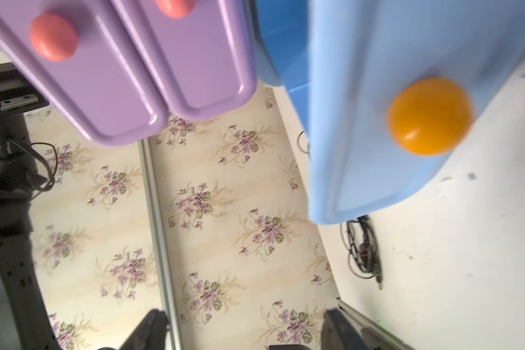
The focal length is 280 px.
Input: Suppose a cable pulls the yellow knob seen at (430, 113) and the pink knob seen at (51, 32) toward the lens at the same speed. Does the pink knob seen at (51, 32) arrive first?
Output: no
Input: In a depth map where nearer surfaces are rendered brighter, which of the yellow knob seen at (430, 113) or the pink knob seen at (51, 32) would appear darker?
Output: the pink knob
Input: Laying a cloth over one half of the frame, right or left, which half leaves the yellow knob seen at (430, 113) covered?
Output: right
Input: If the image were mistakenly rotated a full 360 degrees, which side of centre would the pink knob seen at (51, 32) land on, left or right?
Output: left
